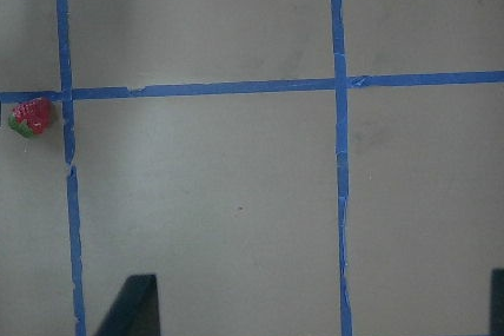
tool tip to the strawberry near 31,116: 37 centimeters.
